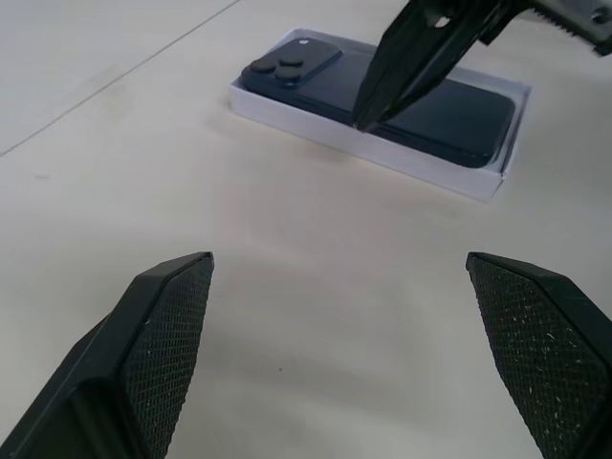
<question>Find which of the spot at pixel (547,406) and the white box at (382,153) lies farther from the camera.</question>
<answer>white box at (382,153)</answer>
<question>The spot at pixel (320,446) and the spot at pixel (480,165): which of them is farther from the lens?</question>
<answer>spot at pixel (480,165)</answer>
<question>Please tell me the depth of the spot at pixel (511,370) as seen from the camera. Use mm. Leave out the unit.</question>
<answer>81</answer>
